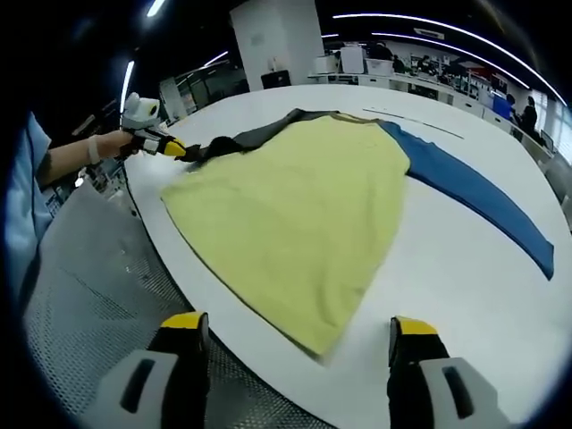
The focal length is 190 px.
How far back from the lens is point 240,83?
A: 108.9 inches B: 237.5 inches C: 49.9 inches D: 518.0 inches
A
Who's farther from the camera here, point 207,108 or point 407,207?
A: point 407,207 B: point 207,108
B
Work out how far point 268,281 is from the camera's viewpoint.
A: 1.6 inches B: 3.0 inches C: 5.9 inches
C
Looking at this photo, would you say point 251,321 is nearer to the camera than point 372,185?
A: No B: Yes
B
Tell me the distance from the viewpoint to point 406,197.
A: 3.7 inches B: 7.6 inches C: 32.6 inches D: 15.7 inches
B
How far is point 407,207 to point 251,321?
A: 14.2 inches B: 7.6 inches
B
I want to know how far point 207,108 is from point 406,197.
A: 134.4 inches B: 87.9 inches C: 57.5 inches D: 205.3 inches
C
